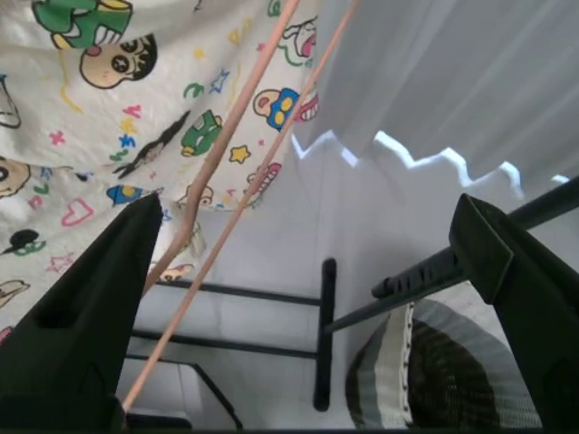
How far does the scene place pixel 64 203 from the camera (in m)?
0.268

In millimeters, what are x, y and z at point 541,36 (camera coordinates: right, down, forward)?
(520, -373, 812)

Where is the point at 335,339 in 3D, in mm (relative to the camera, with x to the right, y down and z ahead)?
(127, 332, 1067)

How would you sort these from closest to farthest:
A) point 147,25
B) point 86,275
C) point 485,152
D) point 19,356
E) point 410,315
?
1. point 19,356
2. point 86,275
3. point 147,25
4. point 410,315
5. point 485,152

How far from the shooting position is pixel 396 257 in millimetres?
1159

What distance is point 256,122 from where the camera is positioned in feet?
1.339

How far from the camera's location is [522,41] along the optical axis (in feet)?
2.713

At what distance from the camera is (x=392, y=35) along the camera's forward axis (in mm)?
849

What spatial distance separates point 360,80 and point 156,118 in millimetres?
801

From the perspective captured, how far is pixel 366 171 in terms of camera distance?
4.027 feet

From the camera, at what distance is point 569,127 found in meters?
1.034

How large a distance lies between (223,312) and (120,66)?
0.889 metres

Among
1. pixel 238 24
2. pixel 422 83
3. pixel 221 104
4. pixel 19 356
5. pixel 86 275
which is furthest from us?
pixel 422 83

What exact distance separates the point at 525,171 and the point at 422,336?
66.6cm

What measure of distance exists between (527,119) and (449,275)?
759 mm

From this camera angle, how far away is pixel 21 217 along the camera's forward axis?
24.1 centimetres

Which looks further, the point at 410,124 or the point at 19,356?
the point at 410,124

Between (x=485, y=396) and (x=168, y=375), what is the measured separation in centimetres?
77.3

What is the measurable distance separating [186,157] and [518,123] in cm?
98.8

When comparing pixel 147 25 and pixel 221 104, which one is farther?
pixel 221 104

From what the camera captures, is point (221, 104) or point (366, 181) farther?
point (366, 181)

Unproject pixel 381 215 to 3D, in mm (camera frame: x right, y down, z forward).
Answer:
(281, -6, 1197)

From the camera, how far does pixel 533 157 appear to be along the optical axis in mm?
1185
